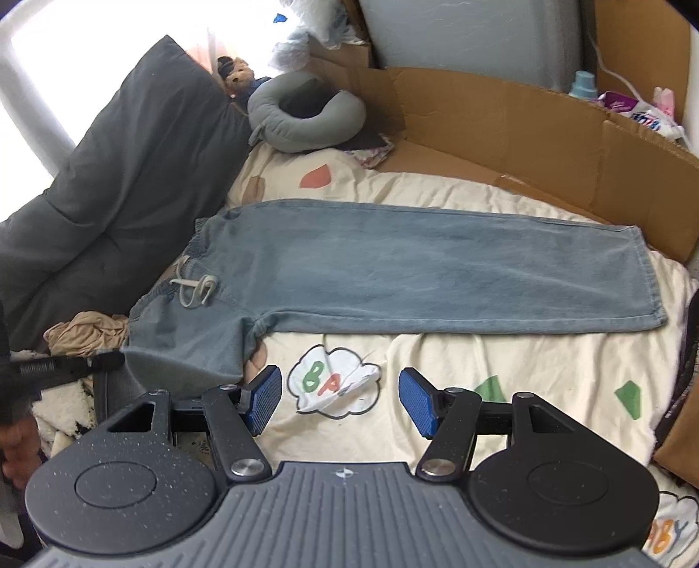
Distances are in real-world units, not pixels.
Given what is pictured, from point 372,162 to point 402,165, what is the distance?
0.073 metres

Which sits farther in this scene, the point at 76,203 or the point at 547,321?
the point at 76,203

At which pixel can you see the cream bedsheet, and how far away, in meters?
(503, 376), 0.394 meters

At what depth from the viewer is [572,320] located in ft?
1.287

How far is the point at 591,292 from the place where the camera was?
0.401 m

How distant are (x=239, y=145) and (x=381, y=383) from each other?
681 mm

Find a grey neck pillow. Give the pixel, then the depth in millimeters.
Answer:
[305, 122], 689 millimeters

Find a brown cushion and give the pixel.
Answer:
[682,441]

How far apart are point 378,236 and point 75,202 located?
69.7 cm

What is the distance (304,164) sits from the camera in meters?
0.718

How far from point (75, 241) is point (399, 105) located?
2.847 feet

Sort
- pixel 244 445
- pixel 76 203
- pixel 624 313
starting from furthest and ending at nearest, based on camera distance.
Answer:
pixel 76 203, pixel 624 313, pixel 244 445

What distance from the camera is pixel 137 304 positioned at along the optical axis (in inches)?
25.92

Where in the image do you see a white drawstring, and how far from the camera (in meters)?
[195,291], 0.629 meters

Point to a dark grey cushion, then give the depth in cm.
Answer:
(122, 184), 60.9 cm

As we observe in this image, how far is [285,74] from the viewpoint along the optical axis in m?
0.740

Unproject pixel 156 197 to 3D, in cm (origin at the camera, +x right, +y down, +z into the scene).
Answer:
(-46.7, -24.1, 67.7)

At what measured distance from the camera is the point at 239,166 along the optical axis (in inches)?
30.46

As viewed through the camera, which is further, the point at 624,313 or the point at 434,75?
the point at 434,75

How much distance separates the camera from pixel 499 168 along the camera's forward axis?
2.086ft

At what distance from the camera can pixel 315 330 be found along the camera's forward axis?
1.702ft

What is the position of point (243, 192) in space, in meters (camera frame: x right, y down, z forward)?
(-0.263, -0.259, 0.770)
